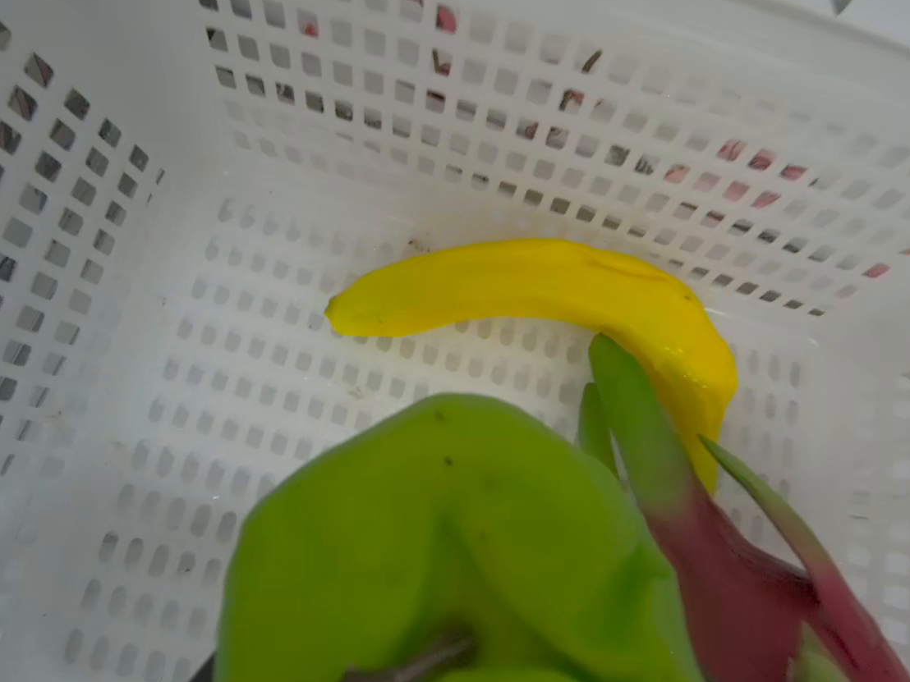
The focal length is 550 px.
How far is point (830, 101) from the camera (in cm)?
15.0
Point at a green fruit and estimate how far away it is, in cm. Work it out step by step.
Pixel: (464, 631)
Opposite edges: (222, 621), (684, 621)
Span in pixels = 684 - 222 = 462 px
Physical span: about 5.6 cm
Distance from the camera = focal length * physical span / span in pixels = 550 * 5.6 / 462 = 6.7 cm
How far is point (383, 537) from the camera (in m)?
0.07
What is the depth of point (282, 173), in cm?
22.0
